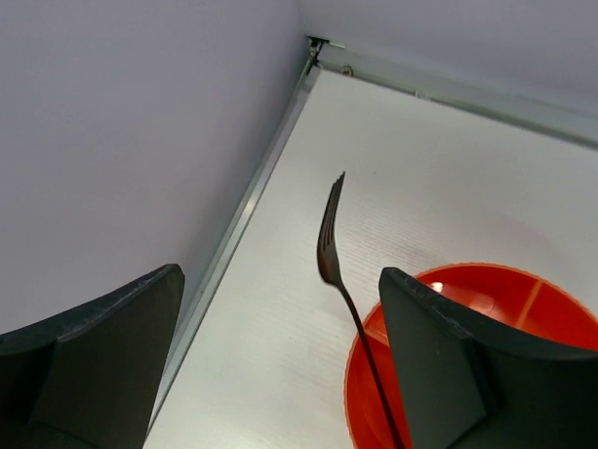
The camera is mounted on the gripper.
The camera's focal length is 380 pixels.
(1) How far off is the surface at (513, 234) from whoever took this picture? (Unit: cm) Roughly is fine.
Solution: Somewhere near 31 cm.
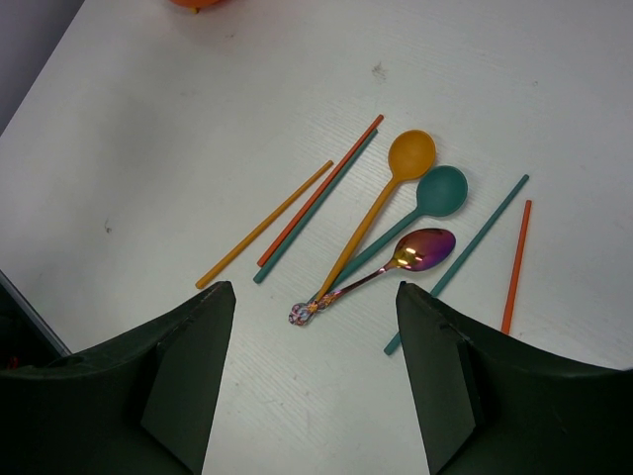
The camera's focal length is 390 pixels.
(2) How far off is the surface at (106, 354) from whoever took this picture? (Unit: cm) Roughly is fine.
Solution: Somewhere near 8 cm.
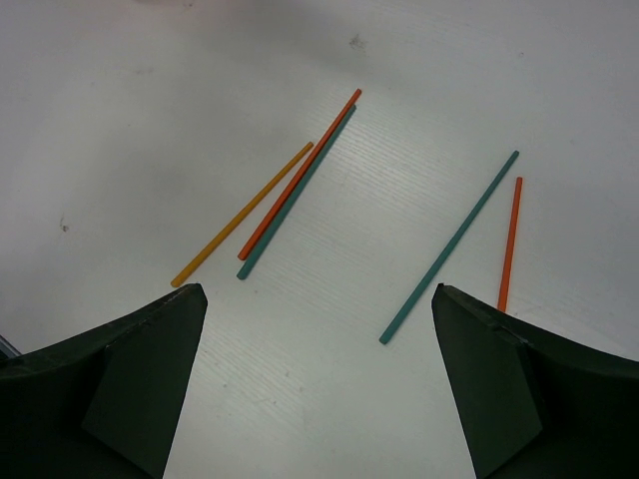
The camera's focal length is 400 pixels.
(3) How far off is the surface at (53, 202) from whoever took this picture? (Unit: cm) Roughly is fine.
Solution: Somewhere near 43 cm.
